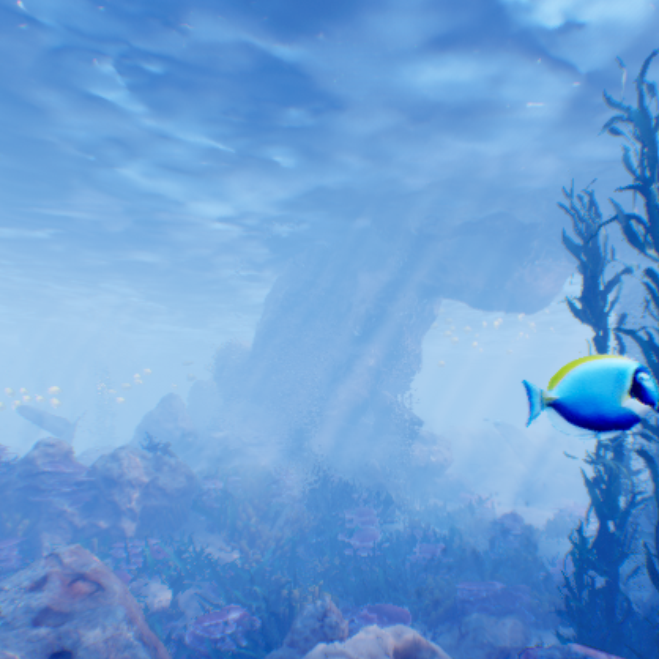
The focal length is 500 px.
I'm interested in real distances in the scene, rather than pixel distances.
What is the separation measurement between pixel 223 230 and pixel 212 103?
10.2m

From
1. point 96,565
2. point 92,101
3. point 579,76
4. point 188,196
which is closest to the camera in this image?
point 96,565

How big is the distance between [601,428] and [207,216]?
2258 centimetres

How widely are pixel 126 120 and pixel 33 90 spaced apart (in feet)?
7.45

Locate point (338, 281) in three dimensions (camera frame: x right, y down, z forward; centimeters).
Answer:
(54, -225, 2553)

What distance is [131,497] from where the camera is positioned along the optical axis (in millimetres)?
12533

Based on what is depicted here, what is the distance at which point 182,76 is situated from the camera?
13.9 metres

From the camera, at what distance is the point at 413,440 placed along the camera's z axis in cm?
2351

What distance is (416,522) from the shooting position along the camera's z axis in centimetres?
1535

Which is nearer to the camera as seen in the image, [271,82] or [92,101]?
[271,82]

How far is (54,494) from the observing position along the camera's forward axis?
1196 centimetres

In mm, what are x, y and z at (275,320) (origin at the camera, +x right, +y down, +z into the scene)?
(-2818, -313, 27786)

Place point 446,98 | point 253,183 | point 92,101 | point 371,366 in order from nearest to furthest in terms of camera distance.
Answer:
point 446,98 → point 92,101 → point 253,183 → point 371,366

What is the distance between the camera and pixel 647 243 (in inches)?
227

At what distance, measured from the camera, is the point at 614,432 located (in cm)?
219

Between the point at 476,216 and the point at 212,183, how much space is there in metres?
9.97

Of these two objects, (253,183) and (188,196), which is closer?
(253,183)

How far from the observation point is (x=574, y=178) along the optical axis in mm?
17897

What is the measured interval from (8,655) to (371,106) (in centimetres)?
1408

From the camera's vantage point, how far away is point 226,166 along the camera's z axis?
18522mm

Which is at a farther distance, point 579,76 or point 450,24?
point 579,76

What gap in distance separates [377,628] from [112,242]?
25.9 m

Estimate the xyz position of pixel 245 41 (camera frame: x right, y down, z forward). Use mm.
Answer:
(-1845, -6466, 12546)
